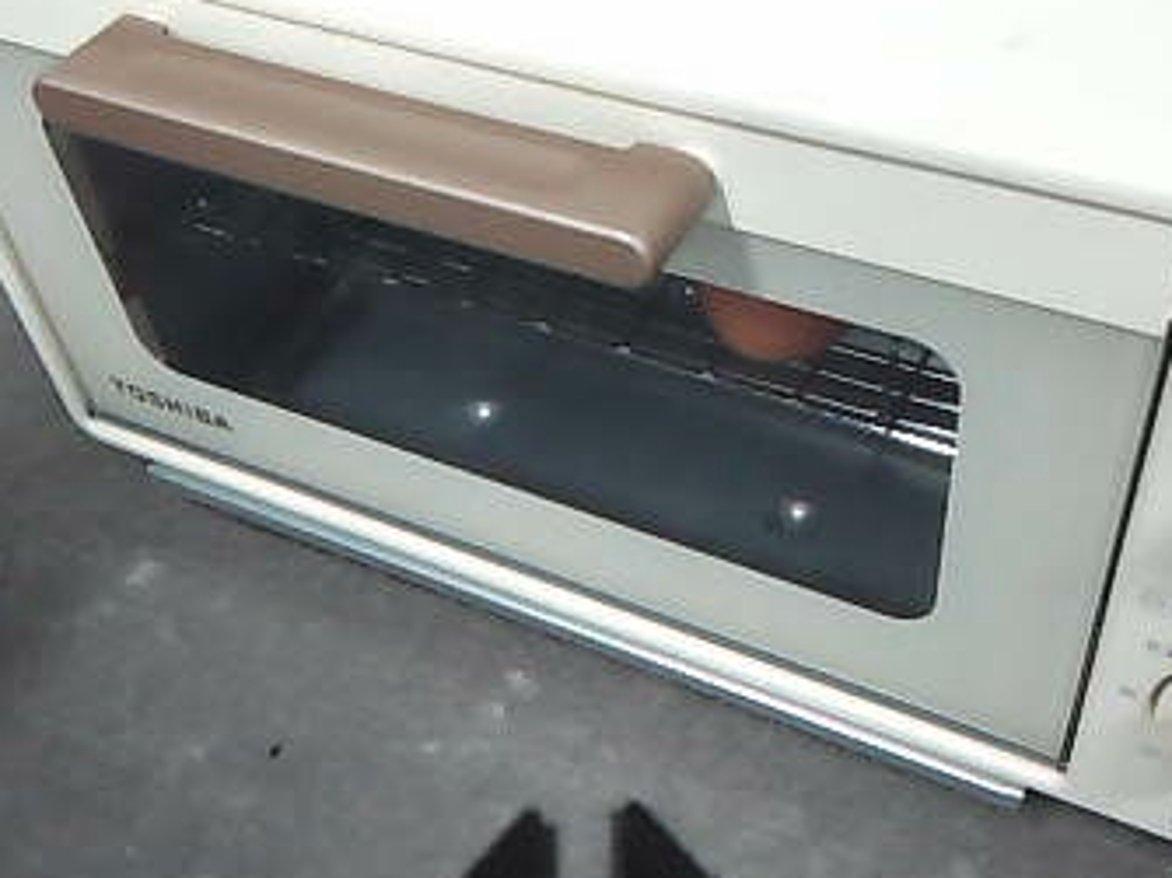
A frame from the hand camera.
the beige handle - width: 0.02 metres
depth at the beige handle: 0.27 metres
